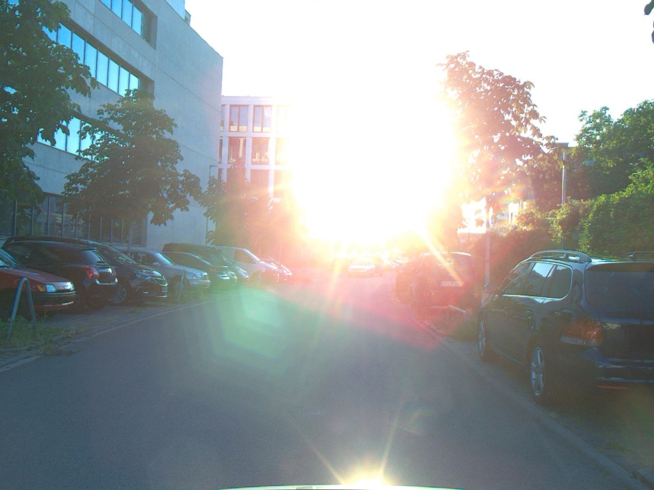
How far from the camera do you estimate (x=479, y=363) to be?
906 cm

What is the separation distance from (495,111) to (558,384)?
742 centimetres

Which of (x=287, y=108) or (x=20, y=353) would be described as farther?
(x=287, y=108)

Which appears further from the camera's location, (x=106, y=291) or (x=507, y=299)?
(x=106, y=291)

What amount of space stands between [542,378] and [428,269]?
395 inches

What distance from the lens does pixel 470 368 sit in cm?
872

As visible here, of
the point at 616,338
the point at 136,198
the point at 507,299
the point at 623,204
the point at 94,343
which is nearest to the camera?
the point at 616,338

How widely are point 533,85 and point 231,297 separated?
15.2 m

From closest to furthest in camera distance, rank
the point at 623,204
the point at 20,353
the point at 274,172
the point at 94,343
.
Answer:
the point at 20,353 → the point at 94,343 → the point at 623,204 → the point at 274,172

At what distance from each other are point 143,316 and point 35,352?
554 centimetres

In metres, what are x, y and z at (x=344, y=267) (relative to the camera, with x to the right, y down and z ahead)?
(1.91, 2.37, 72.01)

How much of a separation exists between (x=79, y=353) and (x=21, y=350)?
2.54 feet

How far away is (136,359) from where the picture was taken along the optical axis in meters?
9.02

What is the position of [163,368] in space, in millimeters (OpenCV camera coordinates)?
(-2065, 1497, 8316)

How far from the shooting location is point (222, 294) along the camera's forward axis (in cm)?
2552

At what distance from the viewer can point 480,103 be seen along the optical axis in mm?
12420

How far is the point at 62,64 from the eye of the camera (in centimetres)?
1056

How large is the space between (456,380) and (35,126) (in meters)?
7.49

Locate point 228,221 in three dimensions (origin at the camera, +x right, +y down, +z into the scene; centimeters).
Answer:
(-472, -109, 3161)

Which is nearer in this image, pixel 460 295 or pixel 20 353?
pixel 20 353

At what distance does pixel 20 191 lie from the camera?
10.8m

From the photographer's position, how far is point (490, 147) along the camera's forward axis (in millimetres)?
12243

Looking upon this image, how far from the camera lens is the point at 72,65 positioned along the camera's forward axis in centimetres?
1056
